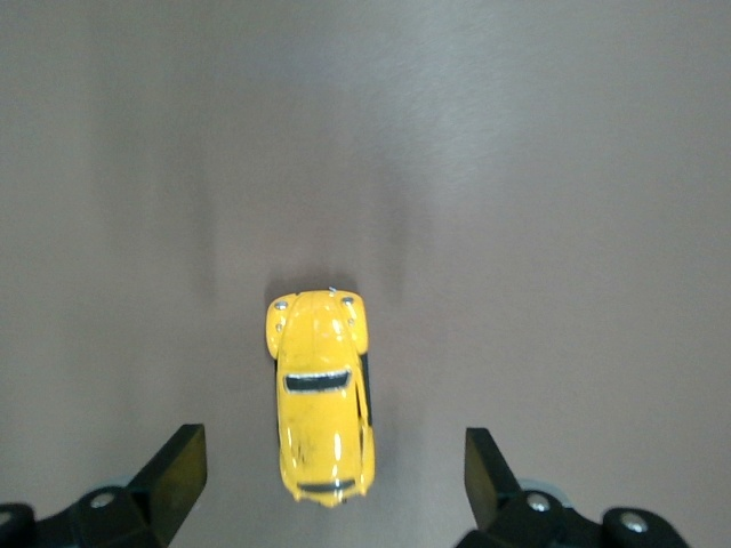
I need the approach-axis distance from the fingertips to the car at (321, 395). 2.9 cm more.
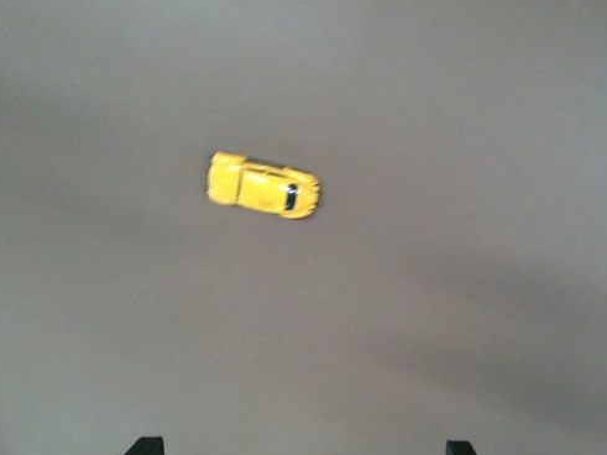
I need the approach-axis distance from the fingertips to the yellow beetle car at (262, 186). 28.7 cm more.
